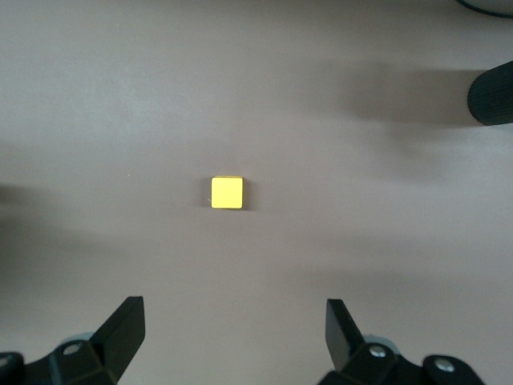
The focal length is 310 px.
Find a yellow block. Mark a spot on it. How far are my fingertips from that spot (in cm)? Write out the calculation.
Where the fingertips would meet: pixel (238, 306), depth ~ 16.4 cm
Yellow block: pixel (227, 188), depth ~ 49.9 cm
Ahead = object depth - fingertip depth = 49.9 - 16.4 = 33.5 cm
Right of the fingertips ~ -3.9 cm
Down from the fingertips ~ -6.9 cm
Straight-line distance = sqrt(ahead**2 + right**2 + down**2) = sqrt(33.5**2 + (-3.9)**2 + (-6.9)**2) = 34.4 cm
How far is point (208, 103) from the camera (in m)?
0.535
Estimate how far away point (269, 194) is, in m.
0.552
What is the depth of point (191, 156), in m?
0.545
